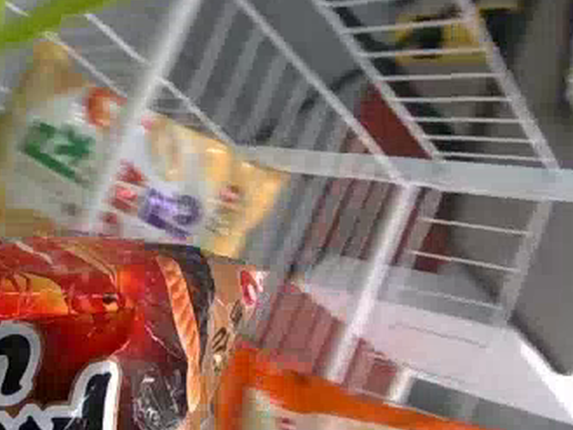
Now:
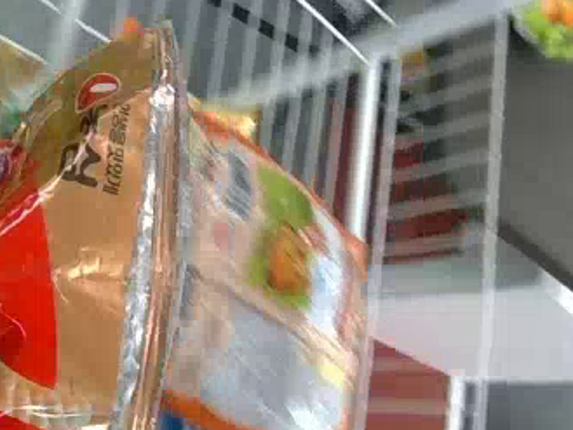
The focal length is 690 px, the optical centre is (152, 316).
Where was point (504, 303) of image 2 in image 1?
[469, 334]
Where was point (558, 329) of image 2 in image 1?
[510, 368]
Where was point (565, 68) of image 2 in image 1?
out of view
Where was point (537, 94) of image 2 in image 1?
[566, 161]
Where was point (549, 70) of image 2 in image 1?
out of view
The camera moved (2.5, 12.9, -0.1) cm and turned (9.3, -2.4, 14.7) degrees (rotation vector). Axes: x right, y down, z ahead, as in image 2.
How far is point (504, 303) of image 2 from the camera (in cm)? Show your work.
In image 1: (469, 334)
Lens distortion: small
With the camera's turn undone = (469, 334) rotated by (-9.3, 2.4, -14.7) degrees = (516, 360)
Parallax in y = 360 − 303 = 57 px
Pixels from centre = 360 − 316 = 44 px
Depth = (focal length × move down − pixels from centre × move ahead) ÷ parallax = (690 × 12.9 − 44 × (-0.1)) ÷ 57 = (8901 − (-4.4)) ÷ 57 = 8905.4 ÷ 57 = 156.2 cm
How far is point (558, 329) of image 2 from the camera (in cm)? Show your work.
In image 1: (510, 368)
Lens distortion: small
With the camera's turn undone = (510, 368) rotated by (-9.3, 2.4, -14.7) degrees = (569, 383)
Parallax in y = 383 − 329 = 54 px
Pixels from centre = 383 − 316 = 67 px
Depth = (focal length × move down − pixels from centre × move ahead) ÷ parallax = (690 × 12.9 − 67 × (-0.1)) ÷ 54 = (8901 − (-6.7)) ÷ 54 = 8907.7 ÷ 54 = 165.0 cm
